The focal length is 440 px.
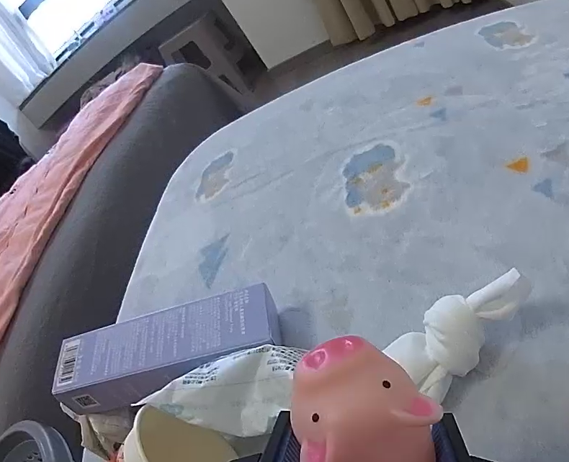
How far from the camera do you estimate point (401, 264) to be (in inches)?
9.96

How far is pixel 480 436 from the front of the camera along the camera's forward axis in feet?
0.523

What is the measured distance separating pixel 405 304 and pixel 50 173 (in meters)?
0.839

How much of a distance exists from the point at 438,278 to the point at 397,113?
0.642 feet

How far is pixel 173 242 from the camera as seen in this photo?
0.437 metres

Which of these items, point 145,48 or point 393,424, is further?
point 145,48

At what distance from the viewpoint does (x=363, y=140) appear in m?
0.372

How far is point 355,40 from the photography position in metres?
1.855

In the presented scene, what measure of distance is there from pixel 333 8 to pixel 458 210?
5.730ft

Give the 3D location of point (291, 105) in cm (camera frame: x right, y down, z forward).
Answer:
(0.4, -15.0, 51.3)

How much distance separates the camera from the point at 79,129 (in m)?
0.961

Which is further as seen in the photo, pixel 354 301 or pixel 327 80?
pixel 327 80

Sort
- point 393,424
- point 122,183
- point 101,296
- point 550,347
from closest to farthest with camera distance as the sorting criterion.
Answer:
point 393,424, point 550,347, point 101,296, point 122,183

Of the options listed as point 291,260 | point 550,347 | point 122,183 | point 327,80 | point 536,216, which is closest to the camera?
point 550,347

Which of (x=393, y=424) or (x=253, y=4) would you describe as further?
(x=253, y=4)

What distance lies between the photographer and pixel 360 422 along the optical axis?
8.8 centimetres

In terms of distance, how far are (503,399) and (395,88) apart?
1.083ft

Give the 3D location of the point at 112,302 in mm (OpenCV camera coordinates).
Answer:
(-274, 101, 657)

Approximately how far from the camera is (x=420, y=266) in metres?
0.243

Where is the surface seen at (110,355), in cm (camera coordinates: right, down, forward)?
(-11.0, 7.1, 25.1)

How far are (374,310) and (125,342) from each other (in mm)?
152

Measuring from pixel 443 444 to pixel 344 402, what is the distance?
26mm

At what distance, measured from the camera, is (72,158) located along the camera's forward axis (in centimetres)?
83.0
